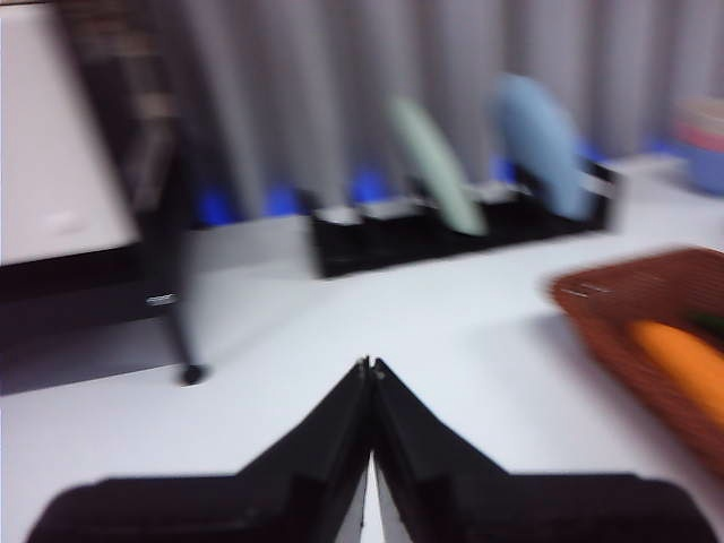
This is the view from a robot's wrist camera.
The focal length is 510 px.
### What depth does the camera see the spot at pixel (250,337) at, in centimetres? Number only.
53.2

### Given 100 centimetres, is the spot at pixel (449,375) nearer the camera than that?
Yep

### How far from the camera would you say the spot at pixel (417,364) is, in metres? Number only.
0.476

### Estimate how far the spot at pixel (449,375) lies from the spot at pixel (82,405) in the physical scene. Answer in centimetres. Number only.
32.8

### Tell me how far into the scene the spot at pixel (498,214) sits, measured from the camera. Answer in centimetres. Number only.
71.2

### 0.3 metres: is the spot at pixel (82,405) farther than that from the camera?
Yep

